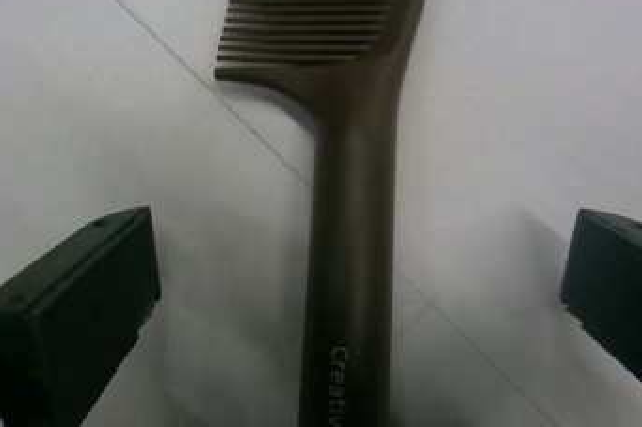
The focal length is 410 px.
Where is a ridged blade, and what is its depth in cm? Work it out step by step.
Position in the image: (304, 19)
Endpoints: (226, 20), (383, 20)
Apparent size = 383 - 226 = 157 px
Physical size ≈ 4.1 cm
Depth = focal length · physical size / apparent size = 410 · 4.1 / 157 = 10.7 cm
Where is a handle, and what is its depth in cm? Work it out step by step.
Position in the image: (347, 301)
Endpoints: (309, 264), (390, 266)
Apparent size = √((390 - 309)² + (266 - 264)²) = 81 px
Physical size ≈ 1.7 cm
Depth = focal length · physical size / apparent size = 410 · 1.7 / 81 = 8.6 cm
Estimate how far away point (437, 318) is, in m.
0.10
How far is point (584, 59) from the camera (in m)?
0.11
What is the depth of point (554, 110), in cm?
10.5
